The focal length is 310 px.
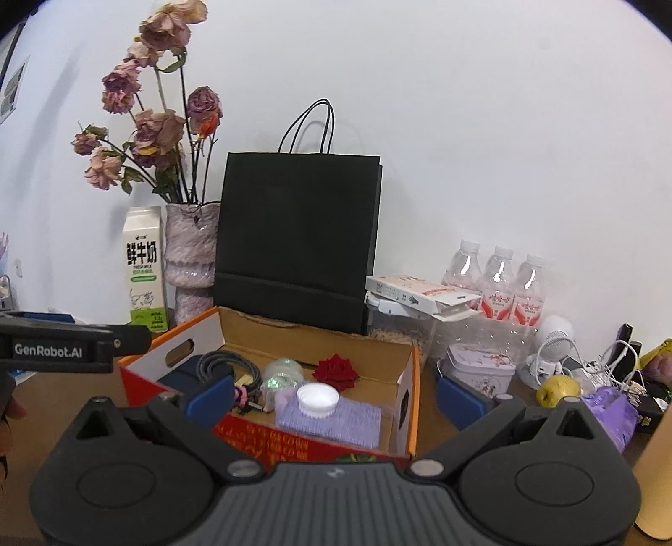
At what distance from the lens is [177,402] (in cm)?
8.9

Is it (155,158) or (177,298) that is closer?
(155,158)

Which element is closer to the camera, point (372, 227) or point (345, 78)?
point (372, 227)

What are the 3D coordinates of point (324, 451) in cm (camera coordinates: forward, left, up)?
(24.4, 1.2, -12.6)

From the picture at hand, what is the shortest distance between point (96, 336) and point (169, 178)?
451 mm

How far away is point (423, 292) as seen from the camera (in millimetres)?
420

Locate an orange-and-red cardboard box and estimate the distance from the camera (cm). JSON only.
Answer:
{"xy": [413, 377], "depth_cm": 36.2}

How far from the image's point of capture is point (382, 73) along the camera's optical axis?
44.1 centimetres

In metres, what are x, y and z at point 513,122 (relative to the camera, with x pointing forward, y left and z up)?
(0.415, -0.308, 0.315)

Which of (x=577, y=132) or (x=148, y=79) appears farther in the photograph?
(x=148, y=79)

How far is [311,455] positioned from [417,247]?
392 mm

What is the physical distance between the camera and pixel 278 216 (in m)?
0.448

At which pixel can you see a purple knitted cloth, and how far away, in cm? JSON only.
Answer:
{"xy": [357, 420], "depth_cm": 29.8}

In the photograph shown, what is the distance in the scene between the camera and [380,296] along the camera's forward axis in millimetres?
461

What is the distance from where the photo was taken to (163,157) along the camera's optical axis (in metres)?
0.386

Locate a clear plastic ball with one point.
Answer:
(283,376)

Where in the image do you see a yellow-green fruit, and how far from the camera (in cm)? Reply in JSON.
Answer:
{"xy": [556, 388], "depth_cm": 36.5}

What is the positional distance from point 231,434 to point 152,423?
21.8 cm

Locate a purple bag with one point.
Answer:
(613, 407)

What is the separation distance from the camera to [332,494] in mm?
48

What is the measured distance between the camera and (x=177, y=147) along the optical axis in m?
0.427

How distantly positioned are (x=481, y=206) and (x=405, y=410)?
1.188ft

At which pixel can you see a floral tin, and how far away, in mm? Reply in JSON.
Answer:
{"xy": [479, 366], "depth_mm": 416}
